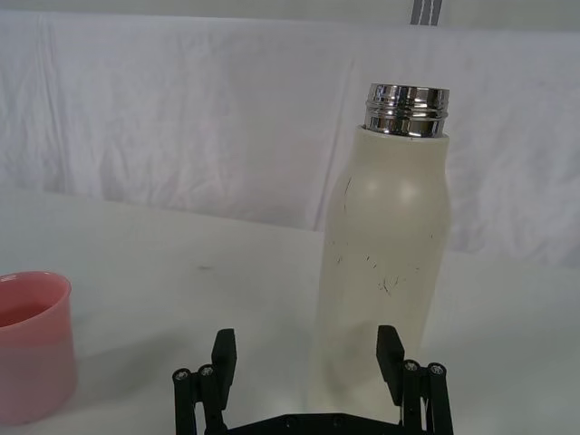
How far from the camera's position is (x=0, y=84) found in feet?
2.121

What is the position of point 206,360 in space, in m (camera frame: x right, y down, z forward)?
(-0.076, 0.119, 0.307)

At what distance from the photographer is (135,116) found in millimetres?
621

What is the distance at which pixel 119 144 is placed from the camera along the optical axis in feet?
2.122

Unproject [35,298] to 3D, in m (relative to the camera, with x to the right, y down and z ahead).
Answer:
(-0.187, 0.055, 0.256)

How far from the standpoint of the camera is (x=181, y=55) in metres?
0.568

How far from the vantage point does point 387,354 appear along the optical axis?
0.155 meters

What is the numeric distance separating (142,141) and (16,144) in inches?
10.71

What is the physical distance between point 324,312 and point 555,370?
0.851 feet

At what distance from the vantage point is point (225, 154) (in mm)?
613

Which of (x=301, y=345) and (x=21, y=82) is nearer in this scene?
(x=301, y=345)

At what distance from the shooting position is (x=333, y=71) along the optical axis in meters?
0.529

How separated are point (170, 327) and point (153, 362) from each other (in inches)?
1.85

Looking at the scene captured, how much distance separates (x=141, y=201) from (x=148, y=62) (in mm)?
249

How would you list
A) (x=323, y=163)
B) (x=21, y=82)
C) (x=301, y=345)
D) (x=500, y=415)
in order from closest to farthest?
(x=500, y=415) → (x=301, y=345) → (x=323, y=163) → (x=21, y=82)

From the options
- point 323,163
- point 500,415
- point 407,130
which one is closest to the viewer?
point 407,130

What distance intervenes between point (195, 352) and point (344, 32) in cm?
46.4

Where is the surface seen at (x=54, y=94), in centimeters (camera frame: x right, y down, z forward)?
(-43.0, -23.1, 63.5)

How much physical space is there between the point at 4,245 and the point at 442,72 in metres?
0.650

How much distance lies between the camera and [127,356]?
305mm

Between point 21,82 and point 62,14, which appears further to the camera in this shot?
point 21,82

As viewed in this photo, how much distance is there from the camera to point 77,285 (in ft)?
1.313

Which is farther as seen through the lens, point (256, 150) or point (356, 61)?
point (256, 150)
